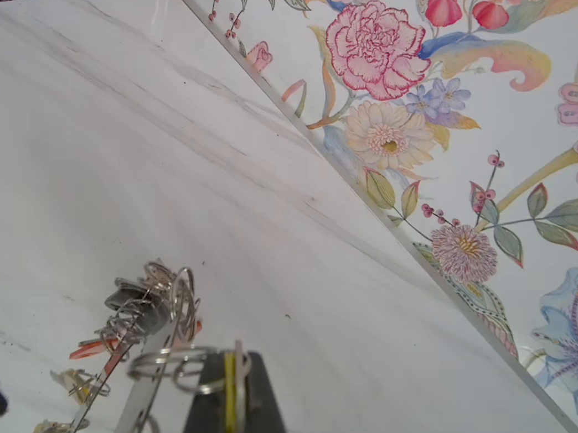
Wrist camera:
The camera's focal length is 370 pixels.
point <433, 94> → point <452, 425> length (inches) = 15
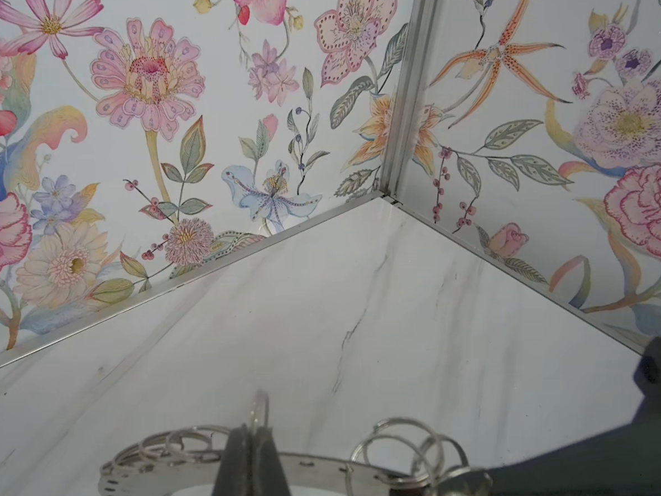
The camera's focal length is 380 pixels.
point <319, 156> → point <378, 77> length (inches) = 7
